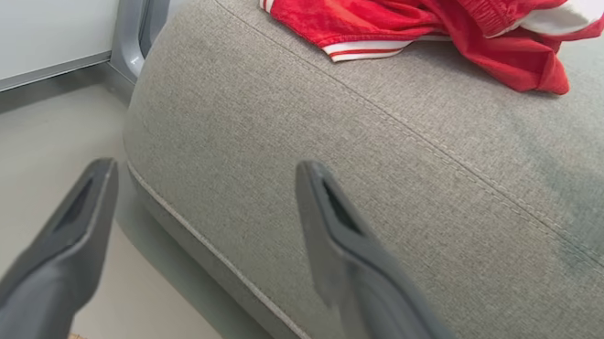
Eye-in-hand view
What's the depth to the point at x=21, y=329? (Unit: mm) 61
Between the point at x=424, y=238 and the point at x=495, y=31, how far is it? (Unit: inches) 6.5
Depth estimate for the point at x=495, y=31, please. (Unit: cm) 37.4
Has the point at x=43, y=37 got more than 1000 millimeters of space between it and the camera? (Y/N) N.
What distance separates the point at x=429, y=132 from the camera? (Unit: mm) 356
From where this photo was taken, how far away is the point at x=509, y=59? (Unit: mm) 393
